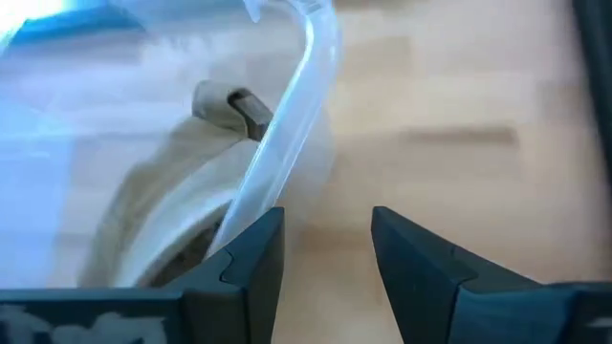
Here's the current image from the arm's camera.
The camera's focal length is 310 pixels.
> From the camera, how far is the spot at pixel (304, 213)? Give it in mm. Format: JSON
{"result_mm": 253}
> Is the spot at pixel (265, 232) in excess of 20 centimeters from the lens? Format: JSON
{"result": false}
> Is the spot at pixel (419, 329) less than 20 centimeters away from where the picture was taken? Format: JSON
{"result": true}
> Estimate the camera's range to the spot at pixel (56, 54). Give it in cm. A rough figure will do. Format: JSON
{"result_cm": 37}
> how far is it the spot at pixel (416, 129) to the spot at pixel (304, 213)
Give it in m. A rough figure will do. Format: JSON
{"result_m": 0.11}
